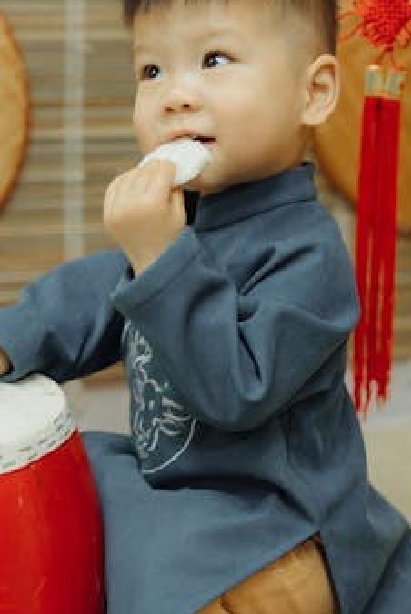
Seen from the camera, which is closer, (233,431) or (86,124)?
(233,431)

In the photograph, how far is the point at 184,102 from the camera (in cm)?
99

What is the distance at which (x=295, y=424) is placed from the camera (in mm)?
1030

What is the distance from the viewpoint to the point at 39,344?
3.55 feet

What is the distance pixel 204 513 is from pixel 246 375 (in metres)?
0.13

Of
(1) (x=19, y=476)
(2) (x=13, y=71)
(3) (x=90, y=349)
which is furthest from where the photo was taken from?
(2) (x=13, y=71)

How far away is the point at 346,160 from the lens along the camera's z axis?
70.8 inches

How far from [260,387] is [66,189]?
2.80ft

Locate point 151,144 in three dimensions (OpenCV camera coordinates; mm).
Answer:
(-42, -128, 1025)

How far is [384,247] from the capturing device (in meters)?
1.21

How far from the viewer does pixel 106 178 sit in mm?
1738

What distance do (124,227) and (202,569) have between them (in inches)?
10.2

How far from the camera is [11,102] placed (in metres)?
1.65

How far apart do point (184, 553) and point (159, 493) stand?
0.08 metres

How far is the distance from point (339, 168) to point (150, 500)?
34.3 inches

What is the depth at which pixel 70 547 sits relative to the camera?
94 cm

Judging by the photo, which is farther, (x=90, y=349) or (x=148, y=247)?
(x=90, y=349)

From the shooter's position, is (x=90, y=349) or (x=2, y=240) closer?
(x=90, y=349)

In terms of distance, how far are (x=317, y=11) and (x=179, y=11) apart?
0.11 meters

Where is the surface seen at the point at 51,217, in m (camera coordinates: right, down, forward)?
(-0.20, -0.12, 1.73)

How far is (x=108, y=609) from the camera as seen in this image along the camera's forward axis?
1007 mm

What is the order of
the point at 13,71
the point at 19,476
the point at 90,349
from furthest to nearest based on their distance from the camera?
the point at 13,71 > the point at 90,349 > the point at 19,476

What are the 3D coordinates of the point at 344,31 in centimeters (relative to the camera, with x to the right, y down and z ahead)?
(18, -37, 173)
